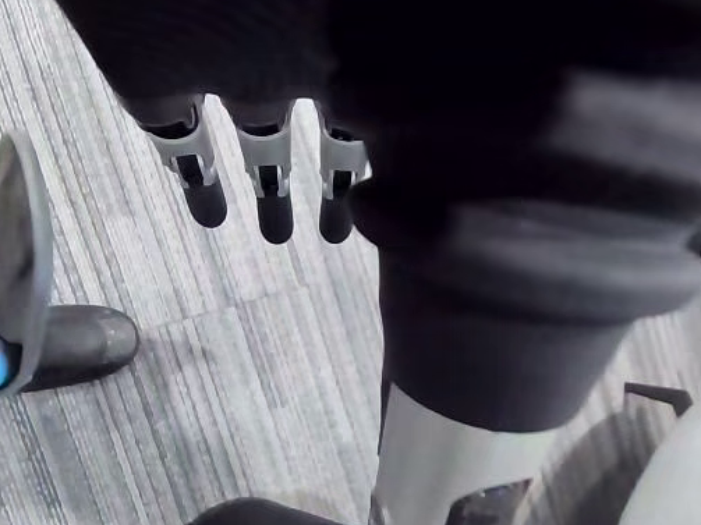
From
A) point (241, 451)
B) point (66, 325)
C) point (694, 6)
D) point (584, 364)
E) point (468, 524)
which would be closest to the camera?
point (694, 6)

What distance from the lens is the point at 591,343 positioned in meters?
0.063

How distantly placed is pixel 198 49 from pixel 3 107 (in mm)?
406

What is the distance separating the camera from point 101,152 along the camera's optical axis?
391 mm

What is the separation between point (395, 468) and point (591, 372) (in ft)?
0.155

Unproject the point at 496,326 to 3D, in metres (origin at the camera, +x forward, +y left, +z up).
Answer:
(0.061, -0.022, -0.009)

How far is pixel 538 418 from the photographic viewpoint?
0.072m

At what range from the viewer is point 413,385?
7.6cm

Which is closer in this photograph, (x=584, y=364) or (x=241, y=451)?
(x=584, y=364)

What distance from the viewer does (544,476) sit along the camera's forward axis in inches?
25.41

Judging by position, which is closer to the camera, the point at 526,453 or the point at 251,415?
the point at 526,453

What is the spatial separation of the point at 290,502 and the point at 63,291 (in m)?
0.290

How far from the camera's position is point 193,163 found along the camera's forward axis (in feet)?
0.445

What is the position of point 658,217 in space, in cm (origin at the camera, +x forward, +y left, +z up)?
(5.2, -3.8, 0.5)

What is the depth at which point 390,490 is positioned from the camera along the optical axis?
0.318 ft

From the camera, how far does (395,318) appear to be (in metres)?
0.072

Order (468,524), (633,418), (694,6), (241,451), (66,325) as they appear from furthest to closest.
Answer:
(633,418) > (241,451) > (66,325) > (468,524) > (694,6)

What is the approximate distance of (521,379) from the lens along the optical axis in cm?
6.6

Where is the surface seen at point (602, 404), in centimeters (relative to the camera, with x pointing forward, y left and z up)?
(78.3, -48.4, -27.3)

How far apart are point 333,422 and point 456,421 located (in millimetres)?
415

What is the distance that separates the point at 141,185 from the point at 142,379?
181 millimetres

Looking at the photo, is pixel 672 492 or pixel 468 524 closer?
pixel 468 524

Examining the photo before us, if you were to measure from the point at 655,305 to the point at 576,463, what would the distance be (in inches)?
31.51
